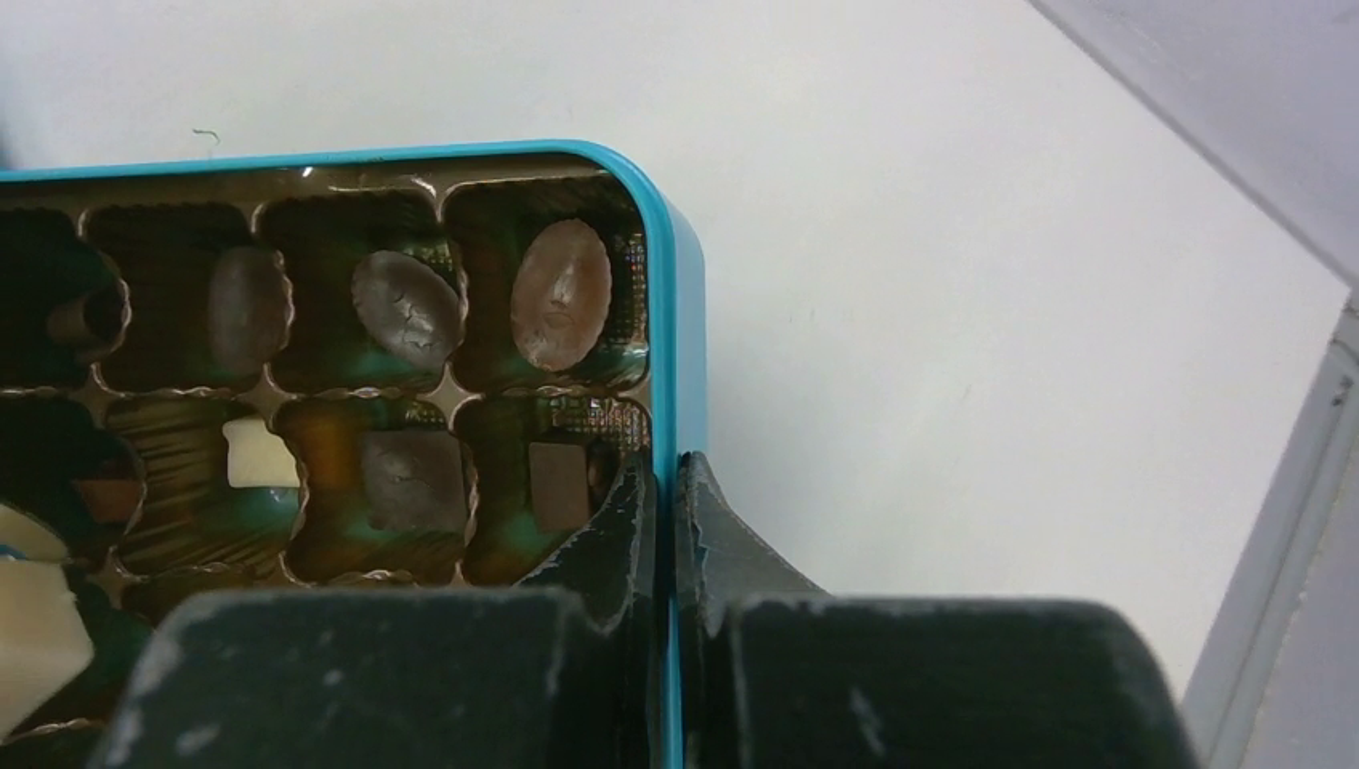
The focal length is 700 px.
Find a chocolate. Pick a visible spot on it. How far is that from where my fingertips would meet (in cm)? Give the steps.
Where the fingertips would meet: pixel (668, 465), depth: about 15.0 cm
Chocolate: pixel (563, 281), depth: about 16.2 cm
Forward = object depth - fingertip depth = 16.2 - 15.0 = 1.2 cm
Right of the fingertips: about -2.5 cm
Down from the fingertips: about -4.2 cm
Distance = sqrt(forward^2 + right^2 + down^2) = sqrt(1.2^2 + (-2.5)^2 + (-4.2)^2) = 5.0 cm
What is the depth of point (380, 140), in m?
0.302
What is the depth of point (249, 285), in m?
0.180
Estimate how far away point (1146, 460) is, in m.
0.358
